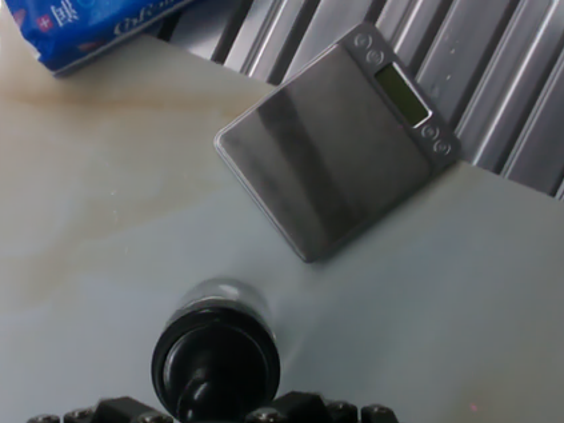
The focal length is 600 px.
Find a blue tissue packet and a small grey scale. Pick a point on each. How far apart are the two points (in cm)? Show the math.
Blue tissue packet: pixel (72, 28), depth ≈ 36.2 cm
Small grey scale: pixel (342, 144), depth ≈ 38.7 cm
Difference in the image plane ≈ 17.9 cm
Depth difference = 38.7 - 36.2 = 2.5 cm
Total distance = √(difference in the image plane² + depth difference²) = √(17.9² + 2.5²) = 18.1 cm
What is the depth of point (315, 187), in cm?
38.9
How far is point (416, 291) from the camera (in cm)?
40.4
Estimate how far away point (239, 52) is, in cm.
40.3
